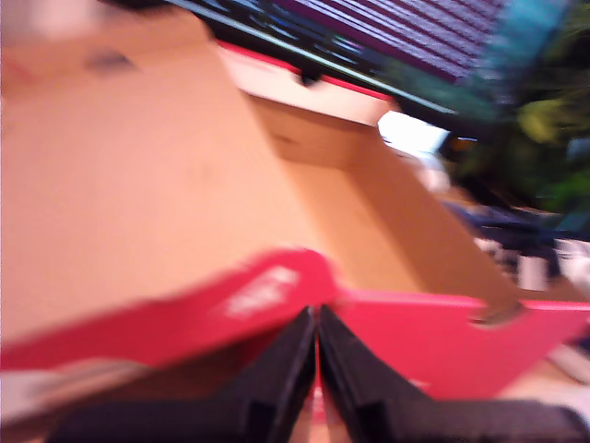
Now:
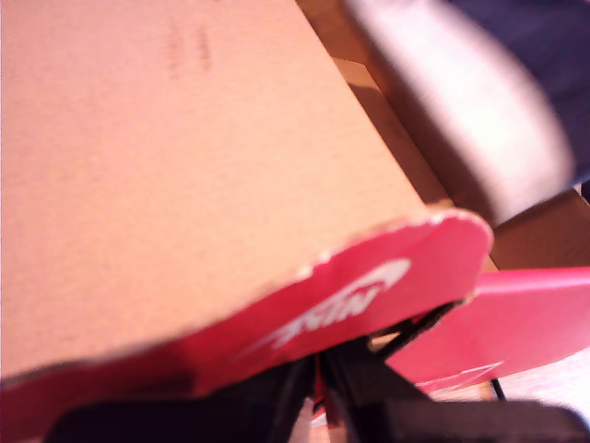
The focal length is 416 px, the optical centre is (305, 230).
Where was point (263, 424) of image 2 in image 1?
on the gripper
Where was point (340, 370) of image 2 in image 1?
on the gripper
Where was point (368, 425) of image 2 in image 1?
on the gripper
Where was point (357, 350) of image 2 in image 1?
on the gripper
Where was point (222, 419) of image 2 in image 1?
on the gripper
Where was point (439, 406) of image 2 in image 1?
on the gripper
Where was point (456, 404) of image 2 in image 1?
on the gripper
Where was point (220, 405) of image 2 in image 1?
on the gripper
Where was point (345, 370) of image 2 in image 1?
on the gripper
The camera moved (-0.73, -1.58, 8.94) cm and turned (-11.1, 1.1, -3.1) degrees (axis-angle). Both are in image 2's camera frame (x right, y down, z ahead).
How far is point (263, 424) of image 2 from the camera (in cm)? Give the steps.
In image 1: it moves with the camera, so can't triangulate
Depth ≈ 6.4 cm
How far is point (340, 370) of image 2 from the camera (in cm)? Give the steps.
In image 1: it moves with the camera, so can't triangulate
Depth ≈ 9.1 cm
